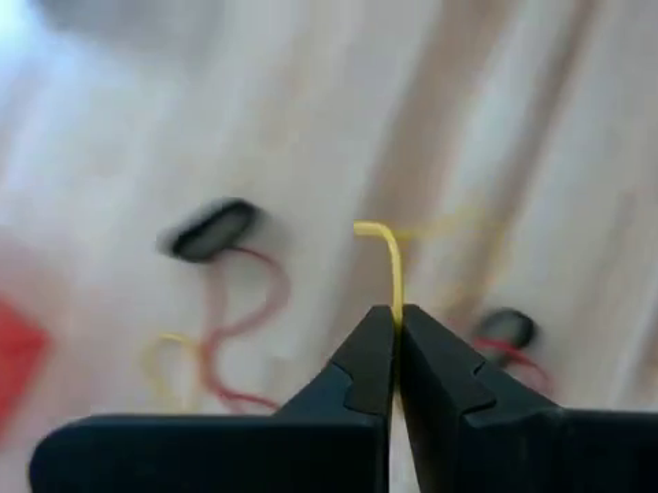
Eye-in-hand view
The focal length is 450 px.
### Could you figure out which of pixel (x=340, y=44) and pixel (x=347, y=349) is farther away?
pixel (x=340, y=44)

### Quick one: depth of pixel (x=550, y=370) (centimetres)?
23.7

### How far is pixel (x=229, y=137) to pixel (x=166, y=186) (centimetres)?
4.9

